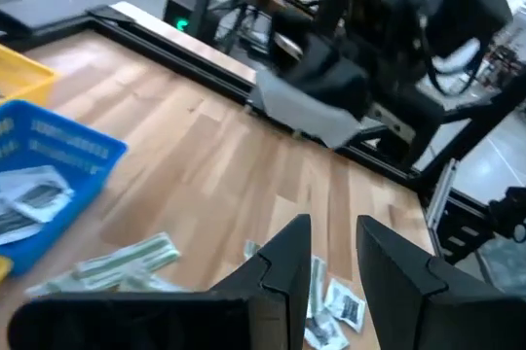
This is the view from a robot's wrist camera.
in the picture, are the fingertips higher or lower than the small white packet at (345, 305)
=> Higher
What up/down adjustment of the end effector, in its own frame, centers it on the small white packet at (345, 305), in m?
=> Down: 0.230 metres
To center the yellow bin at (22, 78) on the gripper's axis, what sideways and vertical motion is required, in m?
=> Left: 0.338 metres and up: 0.040 metres
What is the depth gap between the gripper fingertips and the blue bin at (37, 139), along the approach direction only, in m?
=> 0.226 metres
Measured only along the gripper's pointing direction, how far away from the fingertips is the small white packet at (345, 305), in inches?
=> 8.6 inches
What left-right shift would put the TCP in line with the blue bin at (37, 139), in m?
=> Left: 0.294 metres
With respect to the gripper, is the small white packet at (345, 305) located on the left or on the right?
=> Right
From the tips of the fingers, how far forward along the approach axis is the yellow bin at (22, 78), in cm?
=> 28.1 centimetres
